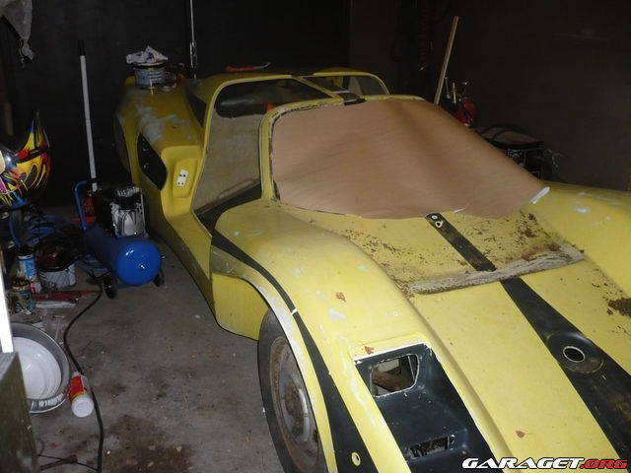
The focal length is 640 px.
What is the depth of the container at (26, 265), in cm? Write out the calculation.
Edge pixels: (25, 245), (30, 281)
Physical size: about 21.9 cm
Size in the image = sqrt((30 - 25)^2 + (281 - 245)^2) = 36 px
Distance from the camera = focal length * physical size / size in the image = 640 * 21.9 / 36 = 389.3 cm
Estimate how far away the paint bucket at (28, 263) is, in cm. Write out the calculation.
Edge pixels: (24, 246), (29, 281)
Physical size: about 21.3 cm
Size in the image = sqrt((29 - 24)^2 + (281 - 246)^2) = 35 px
Distance from the camera = focal length * physical size / size in the image = 640 * 21.3 / 35 = 389.5 cm
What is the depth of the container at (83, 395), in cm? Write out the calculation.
Edge pixels: (74, 372), (85, 417)
Physical size: about 18.7 cm
Size in the image = sqrt((85 - 74)^2 + (417 - 372)^2) = 46 px
Distance from the camera = focal length * physical size / size in the image = 640 * 18.7 / 46 = 260.2 cm
